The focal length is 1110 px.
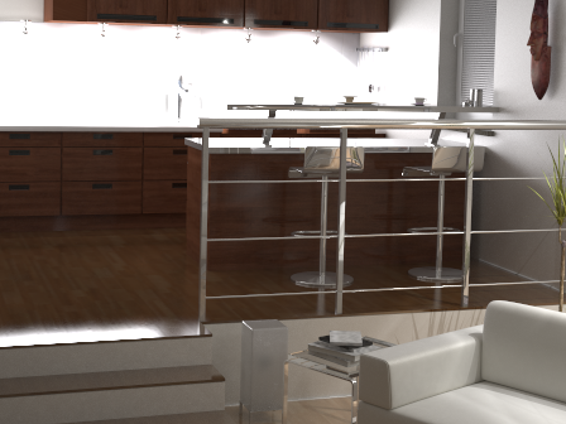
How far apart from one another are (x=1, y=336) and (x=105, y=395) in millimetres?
638

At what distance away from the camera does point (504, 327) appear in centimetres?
496

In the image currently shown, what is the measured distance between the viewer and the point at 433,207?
7.48m

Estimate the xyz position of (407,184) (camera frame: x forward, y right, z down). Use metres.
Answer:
(7.40, 0.83, -0.19)

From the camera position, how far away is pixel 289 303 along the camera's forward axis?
620 centimetres

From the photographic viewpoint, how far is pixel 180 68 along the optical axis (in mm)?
9149

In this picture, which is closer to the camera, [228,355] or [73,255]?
[228,355]

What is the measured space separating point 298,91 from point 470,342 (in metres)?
4.84

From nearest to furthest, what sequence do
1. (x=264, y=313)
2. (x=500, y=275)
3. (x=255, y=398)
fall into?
1. (x=255, y=398)
2. (x=264, y=313)
3. (x=500, y=275)

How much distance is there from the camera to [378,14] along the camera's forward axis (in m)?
8.96

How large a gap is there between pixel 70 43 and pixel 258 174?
2.62 m

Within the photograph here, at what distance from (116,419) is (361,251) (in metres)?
2.66

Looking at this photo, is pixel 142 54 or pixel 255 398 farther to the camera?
pixel 142 54

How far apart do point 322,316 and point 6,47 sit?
4.09m

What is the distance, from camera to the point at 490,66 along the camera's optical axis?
25.3ft

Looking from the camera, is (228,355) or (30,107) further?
(30,107)

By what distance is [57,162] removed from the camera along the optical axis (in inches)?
328

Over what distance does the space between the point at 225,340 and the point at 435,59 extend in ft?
11.0

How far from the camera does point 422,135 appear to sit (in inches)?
333

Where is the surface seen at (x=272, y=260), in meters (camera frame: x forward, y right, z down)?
(7.17, -0.07, 0.31)

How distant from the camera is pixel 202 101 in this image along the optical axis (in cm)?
925

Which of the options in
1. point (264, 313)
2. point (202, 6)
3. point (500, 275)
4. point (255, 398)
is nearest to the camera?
point (255, 398)

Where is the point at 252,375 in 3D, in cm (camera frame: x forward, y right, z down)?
(552, -15, 80)
